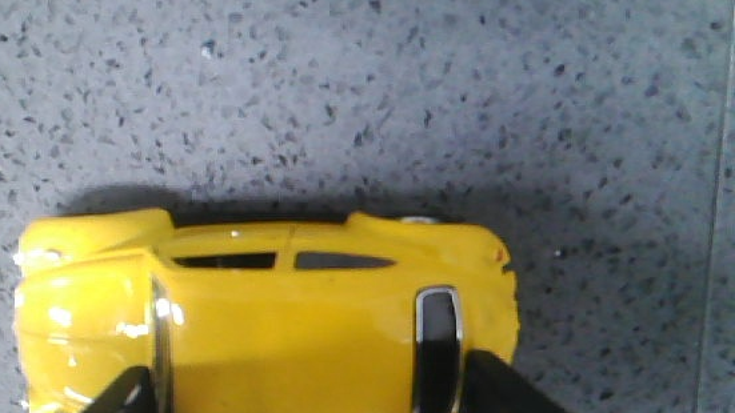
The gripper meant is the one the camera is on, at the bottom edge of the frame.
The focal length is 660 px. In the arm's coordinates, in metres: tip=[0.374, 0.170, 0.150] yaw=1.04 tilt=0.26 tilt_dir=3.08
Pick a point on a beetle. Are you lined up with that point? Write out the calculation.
Beetle: pixel (283, 327)
Where the gripper would land: (320, 409)
Error right in the picture ≈ -0.005 m
Error up in the picture ≈ 0.017 m
Picture right, in the arm's axes = (cos(yaw), sin(yaw)) = (cos(1.04), sin(1.04)) = (0.506, 0.862)
Picture up, in the arm's axes = (-sin(yaw), cos(yaw)) = (-0.862, 0.506)
Move = error right × picture right + error up × picture up = -0.005 × (0.506, 0.862) + 0.017 × (-0.862, 0.506) = (-0.017, 0.004) m
New position = tip + move = (0.374, 0.170) + (-0.017, 0.004) = (0.357, 0.174) m
Distance to move = √((-0.017)² + 0.004²) = 0.017 m
Lined up (within 0.02 m)? 0.017 < 0.02, so yes
